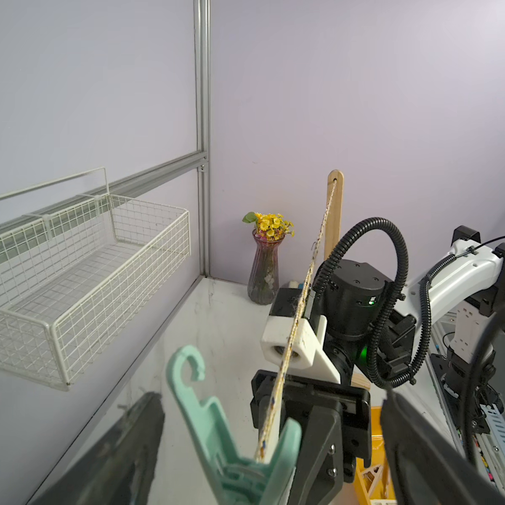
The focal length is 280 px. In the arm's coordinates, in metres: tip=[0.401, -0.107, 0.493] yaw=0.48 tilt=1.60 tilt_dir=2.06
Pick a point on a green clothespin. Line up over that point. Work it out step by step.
Green clothespin: at (250, 482)
Where the gripper would land: (273, 438)
Error right in the picture ~ -0.006 m
Error up in the picture ~ -0.010 m
Picture right, in the arm's axes = (cos(yaw), sin(yaw)) = (cos(0.48), sin(0.48)) = (0.887, 0.462)
Picture up, in the arm's axes = (-sin(yaw), cos(yaw)) = (-0.462, 0.887)
Move = error right * picture right + error up * picture up = -0.006 * (0.887, 0.462) + (-0.010) * (-0.462, 0.887) = (-0.001, -0.012) m
Target = tip + move = (0.401, -0.107) + (-0.001, -0.012) = (0.400, -0.119) m
Length of the move = sqrt((-0.001)**2 + (-0.012)**2) = 0.012 m
Lined up before moving (within 0.02 m)? 0.012 < 0.02, so yes
